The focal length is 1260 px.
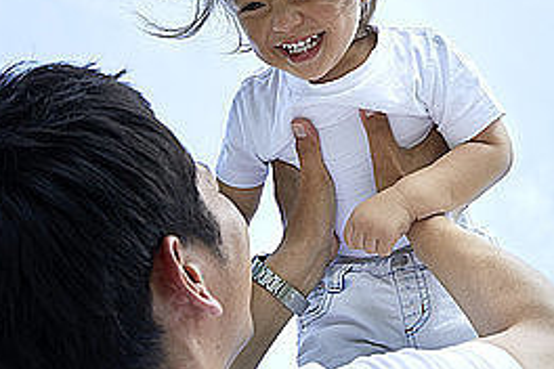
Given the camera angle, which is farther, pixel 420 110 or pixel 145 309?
pixel 420 110

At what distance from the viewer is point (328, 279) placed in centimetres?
142

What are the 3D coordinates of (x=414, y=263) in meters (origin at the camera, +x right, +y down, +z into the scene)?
(0.15, 0.09, 1.39)

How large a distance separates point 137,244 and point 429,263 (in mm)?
427

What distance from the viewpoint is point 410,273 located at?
1383mm

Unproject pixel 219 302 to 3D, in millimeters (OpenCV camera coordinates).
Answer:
(-42, 86, 930)

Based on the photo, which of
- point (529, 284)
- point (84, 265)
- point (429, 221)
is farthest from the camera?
point (429, 221)

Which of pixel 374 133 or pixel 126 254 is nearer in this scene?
pixel 126 254

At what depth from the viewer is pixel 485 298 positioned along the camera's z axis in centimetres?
106

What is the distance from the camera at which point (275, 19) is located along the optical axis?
1.31 m

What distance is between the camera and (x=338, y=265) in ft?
4.67

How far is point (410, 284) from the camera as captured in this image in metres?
1.38

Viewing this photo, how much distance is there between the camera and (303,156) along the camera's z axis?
1413mm

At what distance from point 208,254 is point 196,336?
6 cm

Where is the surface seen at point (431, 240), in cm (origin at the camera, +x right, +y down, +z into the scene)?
(15, 5, 123)

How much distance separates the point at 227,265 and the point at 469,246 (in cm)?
31

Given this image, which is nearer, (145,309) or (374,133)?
(145,309)

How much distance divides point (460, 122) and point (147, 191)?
0.59m

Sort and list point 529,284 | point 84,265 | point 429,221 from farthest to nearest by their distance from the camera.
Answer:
point 429,221, point 529,284, point 84,265

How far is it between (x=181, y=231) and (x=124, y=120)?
0.09 m

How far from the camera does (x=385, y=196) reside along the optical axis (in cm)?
128

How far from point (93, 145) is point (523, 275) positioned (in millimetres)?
394

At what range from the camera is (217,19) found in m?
1.41
